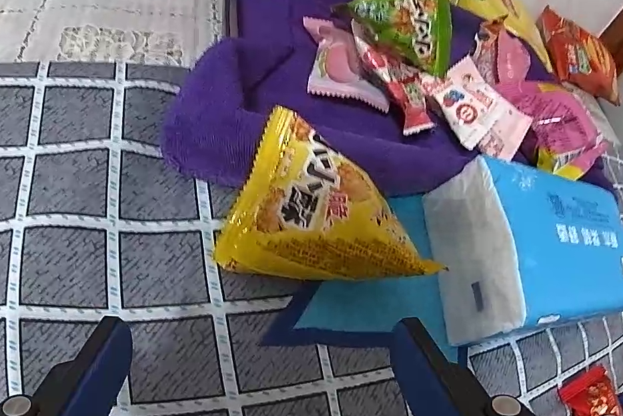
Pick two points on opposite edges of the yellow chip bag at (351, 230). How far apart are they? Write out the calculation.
Actual size ≈ 8.7 cm
Opposite edges: (243, 184), (441, 269)
Size in the image = √((441 - 243)² + (269 - 184)²) = 215 px
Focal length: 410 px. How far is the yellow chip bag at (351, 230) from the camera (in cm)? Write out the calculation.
Depth = focal length · actual size / size in the image = 410 · 8.7 / 215 = 16.6 cm
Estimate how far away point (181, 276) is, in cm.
16.8
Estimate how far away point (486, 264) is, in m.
0.171
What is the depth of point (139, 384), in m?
0.142
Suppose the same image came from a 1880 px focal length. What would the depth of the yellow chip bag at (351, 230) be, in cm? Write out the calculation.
Depth = focal length · actual size / size in the image = 1880 · 8.7 / 215 = 76.1 cm
